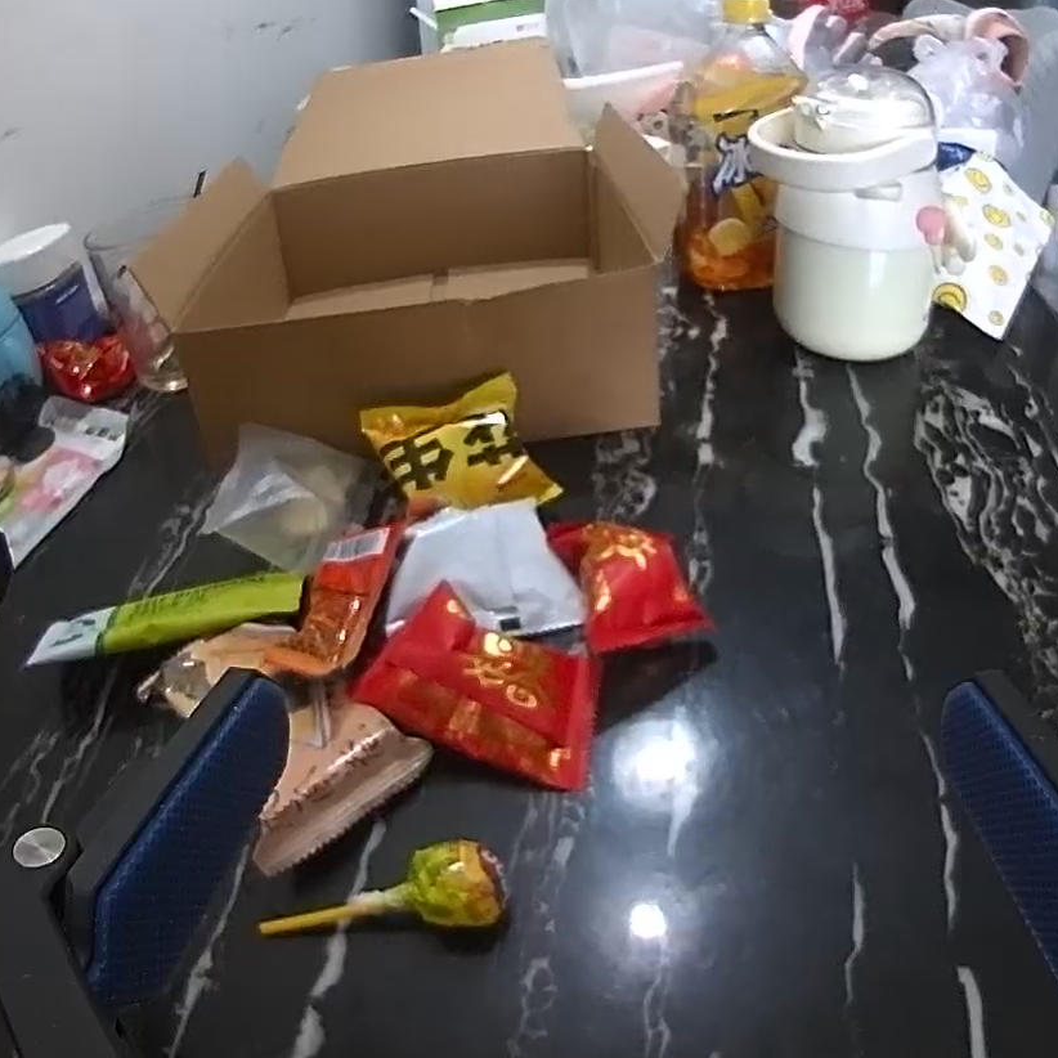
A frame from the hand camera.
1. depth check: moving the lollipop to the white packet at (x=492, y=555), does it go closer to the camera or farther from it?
farther
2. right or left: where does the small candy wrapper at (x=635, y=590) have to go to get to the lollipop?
left
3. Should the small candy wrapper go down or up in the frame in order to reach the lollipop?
down
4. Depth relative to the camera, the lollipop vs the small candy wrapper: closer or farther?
closer
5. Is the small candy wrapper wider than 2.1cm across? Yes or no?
yes
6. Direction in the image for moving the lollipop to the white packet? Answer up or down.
up
